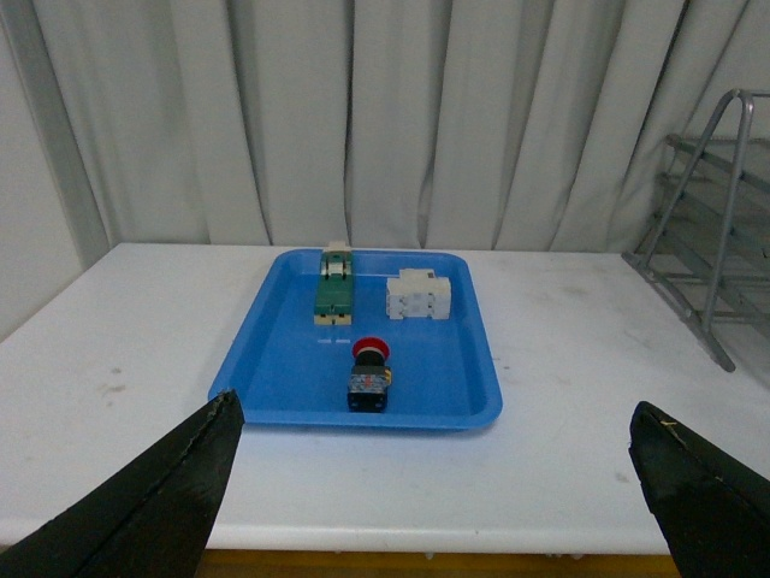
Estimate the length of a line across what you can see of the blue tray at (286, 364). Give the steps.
True size ≈ 26.2 cm
Edges: (238, 335), (486, 342)
Apparent size = √((486 − 238)² + (342 − 335)²) = 248 px
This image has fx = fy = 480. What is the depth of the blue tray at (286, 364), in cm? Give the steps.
Depth = focal length × true size / apparent size = 480 × 26.2 / 248 = 50.7 cm
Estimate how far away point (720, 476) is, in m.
0.08
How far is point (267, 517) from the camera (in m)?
0.36
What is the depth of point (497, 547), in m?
0.35
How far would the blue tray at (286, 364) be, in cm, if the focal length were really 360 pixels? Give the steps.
Depth = focal length × true size / apparent size = 360 × 26.2 / 248 = 38.0 cm
